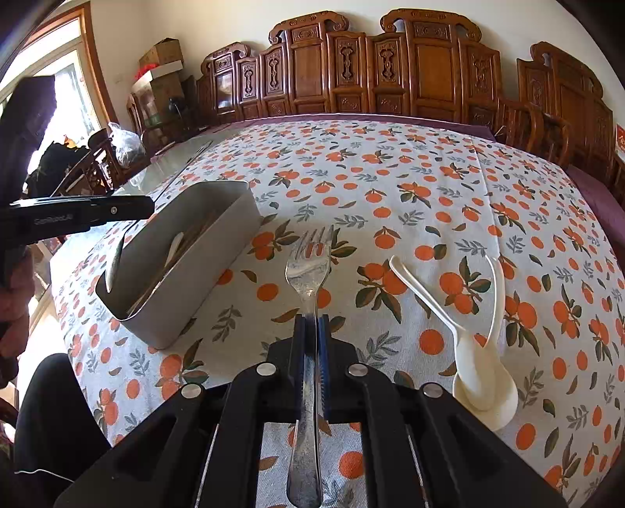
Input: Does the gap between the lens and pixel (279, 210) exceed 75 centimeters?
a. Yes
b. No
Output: b.
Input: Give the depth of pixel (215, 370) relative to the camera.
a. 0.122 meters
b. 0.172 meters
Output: b.
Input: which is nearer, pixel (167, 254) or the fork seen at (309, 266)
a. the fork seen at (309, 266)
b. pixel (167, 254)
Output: a.
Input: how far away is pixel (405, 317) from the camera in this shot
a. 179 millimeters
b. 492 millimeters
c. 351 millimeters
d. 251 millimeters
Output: a.
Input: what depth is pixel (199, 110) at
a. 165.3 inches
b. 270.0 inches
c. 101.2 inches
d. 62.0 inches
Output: d.
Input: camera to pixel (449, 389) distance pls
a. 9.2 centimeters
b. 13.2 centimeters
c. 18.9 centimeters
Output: b.
